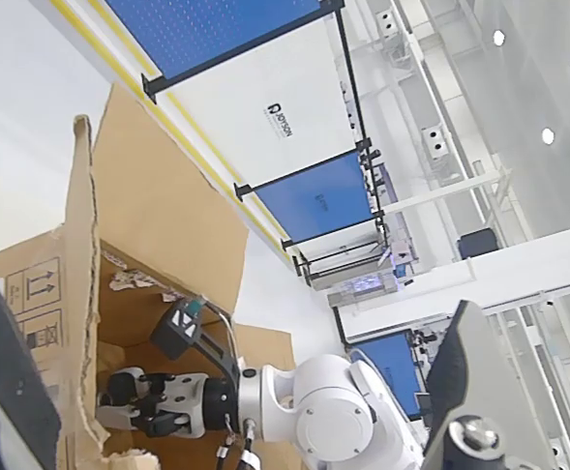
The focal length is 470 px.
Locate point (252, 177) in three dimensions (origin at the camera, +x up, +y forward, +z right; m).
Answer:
(0.441, 3.654, -0.255)

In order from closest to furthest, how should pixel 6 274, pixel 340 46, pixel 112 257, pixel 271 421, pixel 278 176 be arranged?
pixel 6 274 → pixel 112 257 → pixel 271 421 → pixel 340 46 → pixel 278 176

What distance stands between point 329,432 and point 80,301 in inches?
11.06

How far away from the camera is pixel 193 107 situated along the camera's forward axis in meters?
2.87

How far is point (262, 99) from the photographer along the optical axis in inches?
114.58

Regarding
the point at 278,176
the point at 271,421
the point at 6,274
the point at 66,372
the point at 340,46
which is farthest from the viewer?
the point at 278,176

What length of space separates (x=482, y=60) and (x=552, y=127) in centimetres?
165.2

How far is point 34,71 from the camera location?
5.510ft

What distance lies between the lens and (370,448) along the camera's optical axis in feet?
1.48

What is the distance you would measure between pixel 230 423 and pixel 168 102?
8.659 feet

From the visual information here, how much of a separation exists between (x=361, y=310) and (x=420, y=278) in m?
0.93

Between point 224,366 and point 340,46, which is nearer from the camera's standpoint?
point 224,366

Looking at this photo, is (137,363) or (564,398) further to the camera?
(564,398)

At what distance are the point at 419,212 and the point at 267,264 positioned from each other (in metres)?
4.51

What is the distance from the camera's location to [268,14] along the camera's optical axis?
237.3cm

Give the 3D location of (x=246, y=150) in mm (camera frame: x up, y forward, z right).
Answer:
(592, 3333, -273)

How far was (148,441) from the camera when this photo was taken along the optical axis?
1.743 feet

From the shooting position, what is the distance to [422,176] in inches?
318.26

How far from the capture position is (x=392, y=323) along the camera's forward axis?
6.66 meters

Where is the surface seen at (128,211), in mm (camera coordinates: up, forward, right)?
(20, 374, -128)

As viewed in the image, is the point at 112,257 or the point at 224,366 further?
the point at 224,366

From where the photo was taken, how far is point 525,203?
7.74 meters

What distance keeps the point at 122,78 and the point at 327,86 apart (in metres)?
1.20
